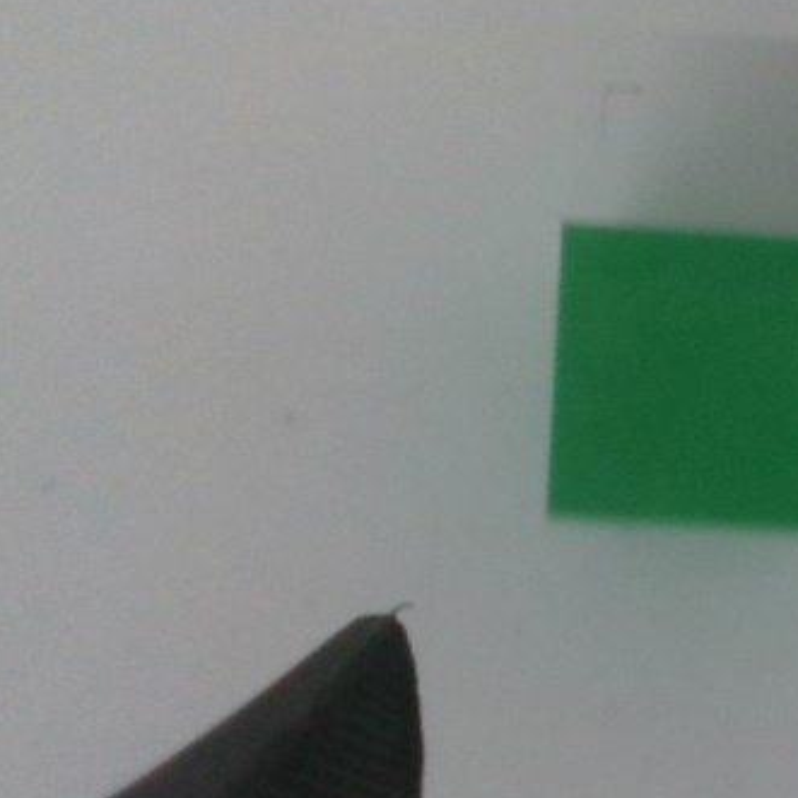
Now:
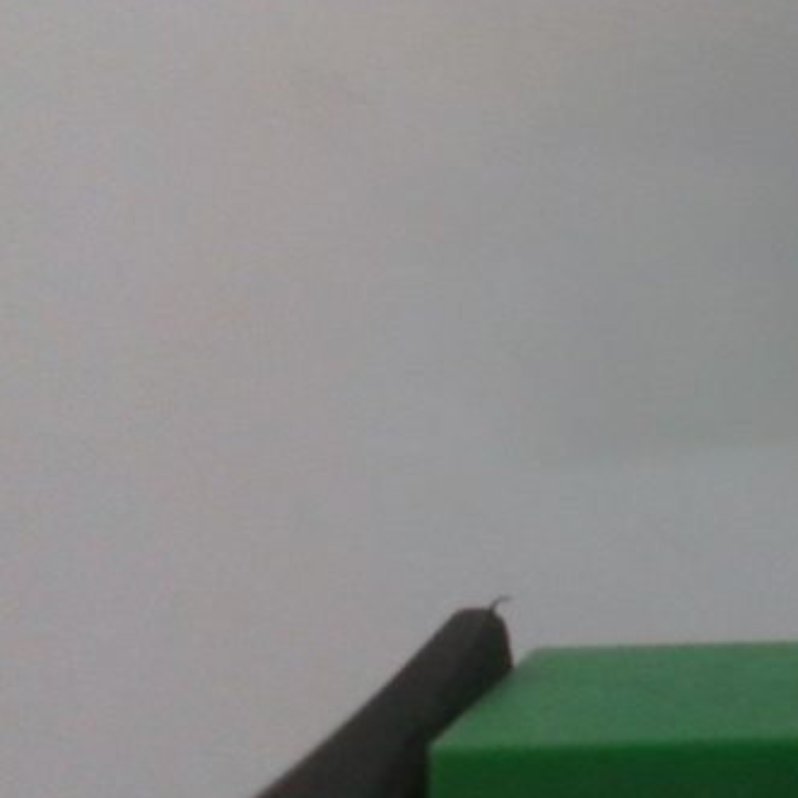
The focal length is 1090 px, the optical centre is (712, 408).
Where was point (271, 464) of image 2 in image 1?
hidden
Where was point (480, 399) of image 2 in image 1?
hidden
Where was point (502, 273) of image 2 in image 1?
hidden
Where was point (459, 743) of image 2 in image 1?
on the gripper
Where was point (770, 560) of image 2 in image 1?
out of view
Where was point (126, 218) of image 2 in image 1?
[447, 215]
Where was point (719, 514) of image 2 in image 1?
out of view
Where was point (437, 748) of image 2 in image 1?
on the gripper
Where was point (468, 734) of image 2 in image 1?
on the gripper
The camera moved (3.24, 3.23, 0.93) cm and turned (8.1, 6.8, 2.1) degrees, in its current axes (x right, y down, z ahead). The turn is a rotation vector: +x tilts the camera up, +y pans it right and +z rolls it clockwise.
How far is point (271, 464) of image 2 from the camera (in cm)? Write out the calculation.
Same point in image 1: hidden, so can't triangulate
Estimated depth ≈ 21.8 cm
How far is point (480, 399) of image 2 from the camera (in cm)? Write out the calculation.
Same point in image 1: hidden, so can't triangulate
Estimated depth ≈ 22.5 cm
